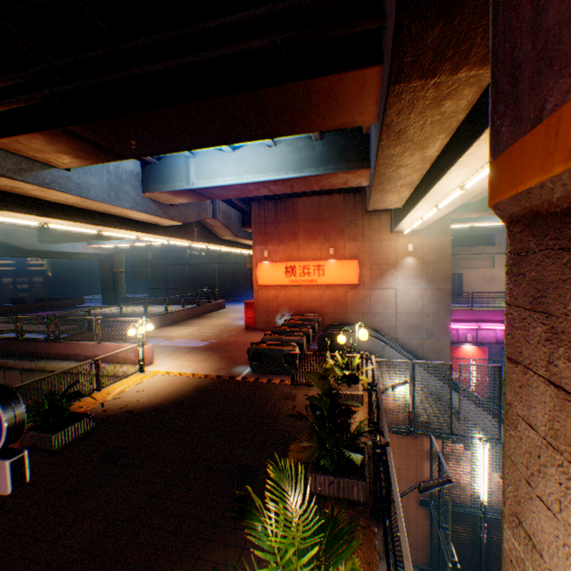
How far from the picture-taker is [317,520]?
2852 millimetres

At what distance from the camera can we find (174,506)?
16.6 feet

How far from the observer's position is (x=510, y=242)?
7.10 feet

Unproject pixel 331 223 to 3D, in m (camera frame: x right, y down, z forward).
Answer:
(2.93, -3.95, 18.19)

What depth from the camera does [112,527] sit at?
15.4 ft

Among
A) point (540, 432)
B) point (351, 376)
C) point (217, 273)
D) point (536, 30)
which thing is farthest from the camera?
point (217, 273)

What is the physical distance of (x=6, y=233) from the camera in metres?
26.2

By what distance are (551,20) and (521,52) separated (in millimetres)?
292

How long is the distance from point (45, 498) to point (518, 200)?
830cm

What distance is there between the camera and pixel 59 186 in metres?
9.07

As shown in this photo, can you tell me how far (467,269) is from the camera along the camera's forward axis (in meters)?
38.6

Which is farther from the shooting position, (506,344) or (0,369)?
(0,369)

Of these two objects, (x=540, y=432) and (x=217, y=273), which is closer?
(x=540, y=432)

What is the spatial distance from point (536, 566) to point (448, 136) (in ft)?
21.7

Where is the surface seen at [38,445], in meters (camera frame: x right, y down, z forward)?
(-5.86, 3.80, 6.78)

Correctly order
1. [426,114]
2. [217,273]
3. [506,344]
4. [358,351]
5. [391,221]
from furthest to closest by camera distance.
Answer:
[217,273]
[391,221]
[358,351]
[426,114]
[506,344]

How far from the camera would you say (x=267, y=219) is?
19219mm

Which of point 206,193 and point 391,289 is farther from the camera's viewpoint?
point 391,289

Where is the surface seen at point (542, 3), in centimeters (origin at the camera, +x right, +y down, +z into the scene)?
(141, -155, 157)

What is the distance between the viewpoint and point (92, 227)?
39.9 feet

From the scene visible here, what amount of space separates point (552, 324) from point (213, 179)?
11.9 meters

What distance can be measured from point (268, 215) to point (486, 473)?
16479 millimetres

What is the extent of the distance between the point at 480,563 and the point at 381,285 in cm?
1234
